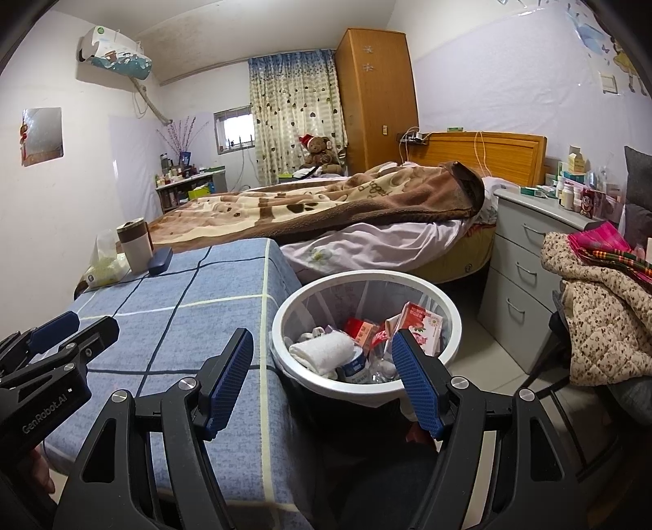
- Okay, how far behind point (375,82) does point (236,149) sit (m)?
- 0.86 m farther.
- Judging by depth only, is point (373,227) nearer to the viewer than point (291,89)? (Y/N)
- Y.
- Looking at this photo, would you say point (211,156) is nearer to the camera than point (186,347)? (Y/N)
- N.
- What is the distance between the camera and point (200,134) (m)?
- 2.41 m from the camera.
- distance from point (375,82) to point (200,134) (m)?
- 2.02 m or so.
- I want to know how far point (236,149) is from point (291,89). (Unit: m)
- Just about 0.95 m.
